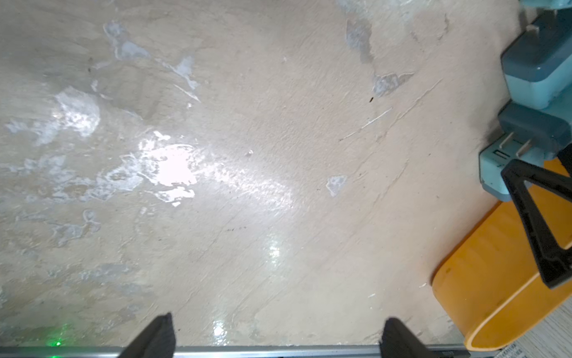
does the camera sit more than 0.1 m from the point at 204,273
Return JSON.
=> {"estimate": true}
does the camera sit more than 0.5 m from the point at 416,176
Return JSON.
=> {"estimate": false}
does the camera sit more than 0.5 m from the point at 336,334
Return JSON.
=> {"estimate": false}
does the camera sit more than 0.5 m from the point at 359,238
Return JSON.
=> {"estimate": false}
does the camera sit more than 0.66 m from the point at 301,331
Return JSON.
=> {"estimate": false}
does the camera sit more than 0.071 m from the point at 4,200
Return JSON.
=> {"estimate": true}
